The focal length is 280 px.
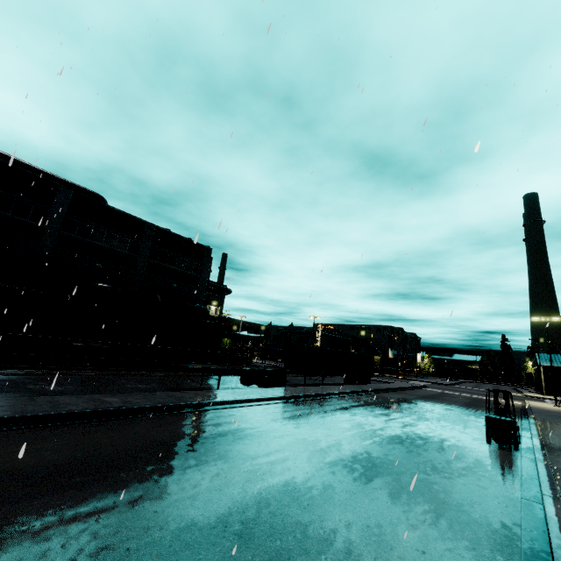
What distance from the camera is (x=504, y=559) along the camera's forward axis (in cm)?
454

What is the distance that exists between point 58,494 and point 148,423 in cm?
481

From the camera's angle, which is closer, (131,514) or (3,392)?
(131,514)

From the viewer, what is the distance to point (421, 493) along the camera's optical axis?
6566 millimetres

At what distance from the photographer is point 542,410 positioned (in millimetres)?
25266

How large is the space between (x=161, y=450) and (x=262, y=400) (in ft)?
28.7

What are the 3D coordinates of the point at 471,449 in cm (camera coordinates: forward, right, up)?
(1089, 740, -655)

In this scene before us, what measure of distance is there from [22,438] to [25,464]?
1807mm

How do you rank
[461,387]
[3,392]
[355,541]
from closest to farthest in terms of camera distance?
[355,541]
[3,392]
[461,387]

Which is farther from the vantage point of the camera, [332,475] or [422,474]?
[422,474]

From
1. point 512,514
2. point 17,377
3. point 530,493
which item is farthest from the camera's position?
point 17,377

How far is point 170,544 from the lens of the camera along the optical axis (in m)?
4.05

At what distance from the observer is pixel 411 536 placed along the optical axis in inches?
193

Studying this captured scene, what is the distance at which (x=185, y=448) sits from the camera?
777 cm

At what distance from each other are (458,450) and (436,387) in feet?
131

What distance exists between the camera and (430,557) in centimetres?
438

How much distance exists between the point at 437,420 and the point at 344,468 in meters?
11.8

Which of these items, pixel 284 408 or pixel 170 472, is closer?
pixel 170 472

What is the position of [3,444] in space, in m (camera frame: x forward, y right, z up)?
(6.73, -6.63, -3.94)

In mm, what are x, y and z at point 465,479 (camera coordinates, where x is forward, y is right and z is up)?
(7789, 5148, -5513)

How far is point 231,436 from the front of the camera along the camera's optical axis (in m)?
9.27

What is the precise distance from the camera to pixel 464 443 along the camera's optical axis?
11.7m

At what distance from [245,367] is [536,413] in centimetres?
2376
